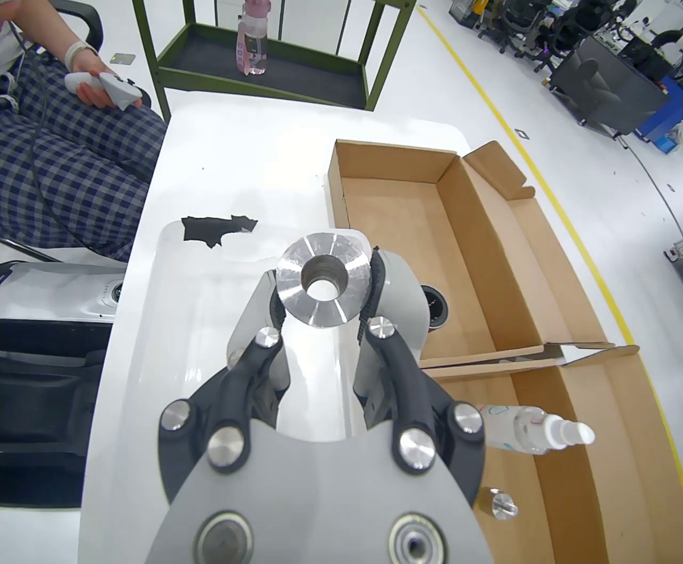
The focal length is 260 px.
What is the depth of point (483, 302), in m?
0.36
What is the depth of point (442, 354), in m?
0.32
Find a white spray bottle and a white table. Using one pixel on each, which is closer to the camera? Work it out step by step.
White spray bottle: at (528, 428), depth ≈ 19.9 cm
White table: at (256, 139), depth ≈ 43.7 cm
Comparison: 19.9 < 43.7
Closer: white spray bottle
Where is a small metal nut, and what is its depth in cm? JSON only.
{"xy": [496, 504], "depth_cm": 21.7}
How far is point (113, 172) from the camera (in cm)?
42.6
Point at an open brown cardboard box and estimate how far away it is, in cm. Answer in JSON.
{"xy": [405, 225], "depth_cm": 40.5}
